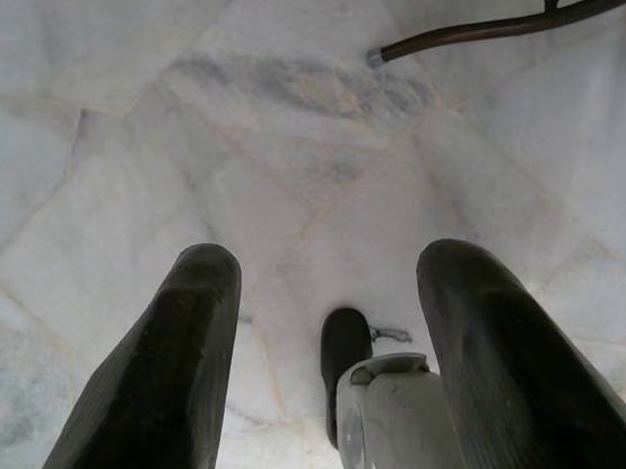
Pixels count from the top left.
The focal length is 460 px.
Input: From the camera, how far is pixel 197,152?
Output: 0.669m.
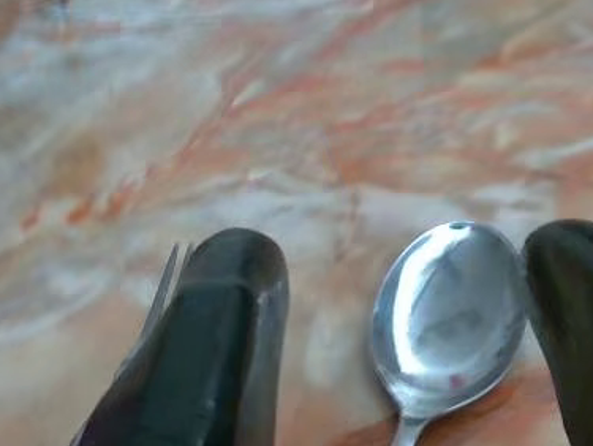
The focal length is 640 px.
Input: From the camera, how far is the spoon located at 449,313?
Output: 0.167m.
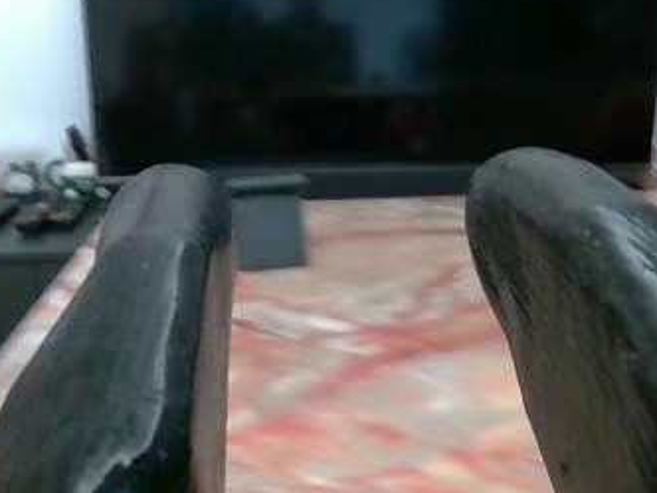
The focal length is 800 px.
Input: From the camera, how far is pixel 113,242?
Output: 0.075m.
